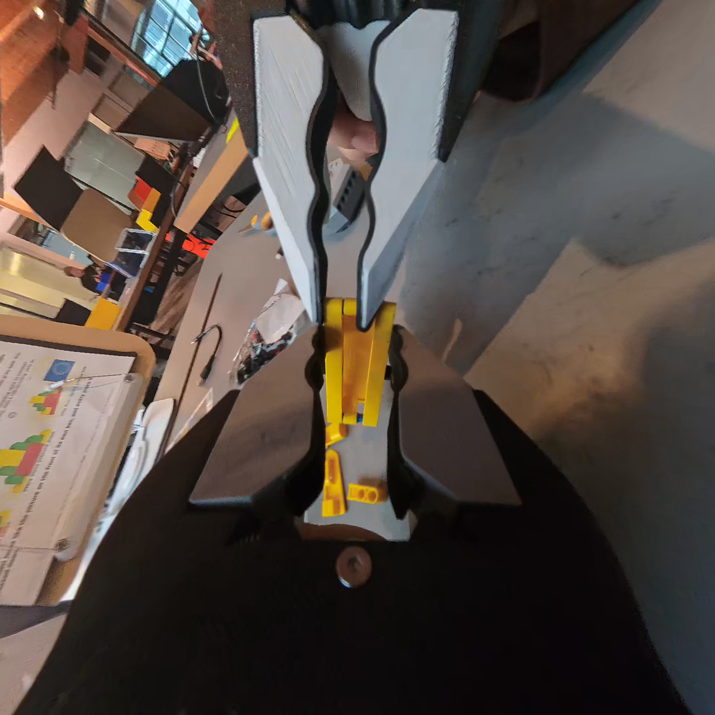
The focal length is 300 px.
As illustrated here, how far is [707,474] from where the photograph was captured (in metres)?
0.087

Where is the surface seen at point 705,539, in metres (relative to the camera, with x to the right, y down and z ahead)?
(0.096, 0.051, 0.083)

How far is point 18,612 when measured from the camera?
9.68 inches

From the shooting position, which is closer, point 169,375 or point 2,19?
point 169,375

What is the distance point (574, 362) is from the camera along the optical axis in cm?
12.0

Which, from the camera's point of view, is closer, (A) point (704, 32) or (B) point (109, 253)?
(A) point (704, 32)

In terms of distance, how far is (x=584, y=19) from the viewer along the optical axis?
15.0 cm

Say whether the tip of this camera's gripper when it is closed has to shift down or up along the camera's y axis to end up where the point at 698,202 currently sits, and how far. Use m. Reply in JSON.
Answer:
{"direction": "up", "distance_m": 0.042}

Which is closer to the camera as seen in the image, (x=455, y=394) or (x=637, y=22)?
(x=455, y=394)

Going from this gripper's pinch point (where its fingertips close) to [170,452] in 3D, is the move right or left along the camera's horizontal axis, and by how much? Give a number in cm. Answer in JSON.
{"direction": "left", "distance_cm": 4.6}

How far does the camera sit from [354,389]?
6.02 inches

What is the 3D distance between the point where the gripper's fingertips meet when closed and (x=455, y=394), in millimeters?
73

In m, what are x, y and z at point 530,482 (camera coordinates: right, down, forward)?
(0.039, 0.028, 0.067)

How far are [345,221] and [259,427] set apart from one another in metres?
0.240

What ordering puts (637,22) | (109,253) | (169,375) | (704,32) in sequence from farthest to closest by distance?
(109,253)
(169,375)
(637,22)
(704,32)

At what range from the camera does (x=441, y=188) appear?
8.29 inches

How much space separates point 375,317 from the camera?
0.419ft

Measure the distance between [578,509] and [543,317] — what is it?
0.095 m

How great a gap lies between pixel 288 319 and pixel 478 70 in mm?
196

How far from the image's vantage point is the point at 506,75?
185 millimetres

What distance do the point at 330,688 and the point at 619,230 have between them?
0.170m

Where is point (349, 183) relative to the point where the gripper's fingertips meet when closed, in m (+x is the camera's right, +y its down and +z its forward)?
(-0.007, -0.140, 0.115)

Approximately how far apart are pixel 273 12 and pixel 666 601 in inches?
8.43

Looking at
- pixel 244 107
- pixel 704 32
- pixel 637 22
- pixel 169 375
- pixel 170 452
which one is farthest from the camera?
pixel 169 375

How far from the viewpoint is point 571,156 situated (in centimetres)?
15.1

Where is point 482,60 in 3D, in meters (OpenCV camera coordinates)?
(0.039, -0.092, 0.093)

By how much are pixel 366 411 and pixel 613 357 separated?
0.342 ft
